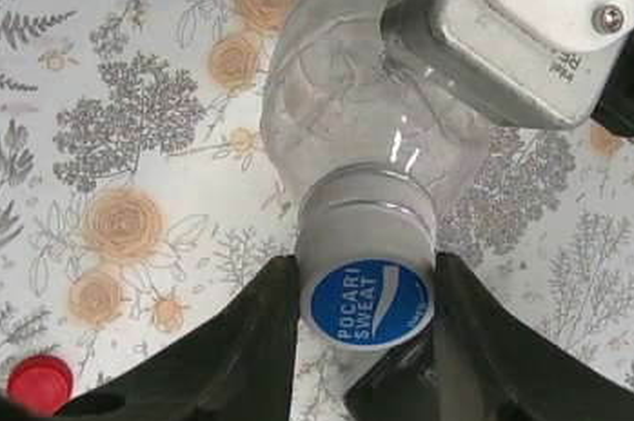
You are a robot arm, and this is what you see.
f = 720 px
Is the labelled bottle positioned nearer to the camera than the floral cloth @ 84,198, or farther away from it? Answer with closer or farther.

closer

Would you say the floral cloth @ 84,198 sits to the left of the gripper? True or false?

true

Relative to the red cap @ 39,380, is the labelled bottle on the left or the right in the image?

right

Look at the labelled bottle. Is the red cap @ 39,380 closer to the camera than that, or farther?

farther

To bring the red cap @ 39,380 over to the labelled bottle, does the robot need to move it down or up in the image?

up

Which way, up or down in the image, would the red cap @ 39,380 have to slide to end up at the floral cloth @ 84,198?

up

